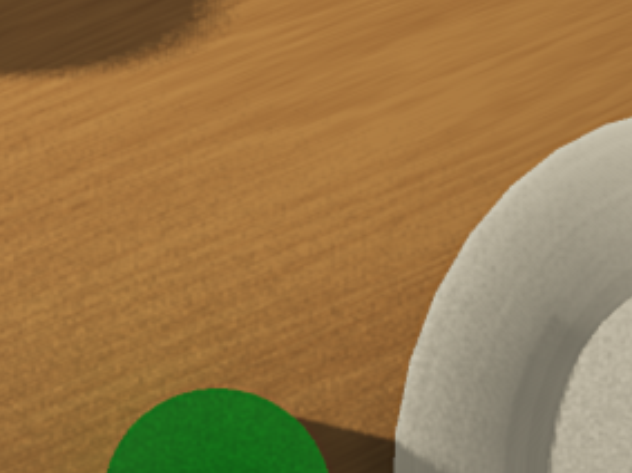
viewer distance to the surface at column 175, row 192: 19 cm
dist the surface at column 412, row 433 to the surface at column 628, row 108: 10 cm
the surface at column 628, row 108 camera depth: 21 cm
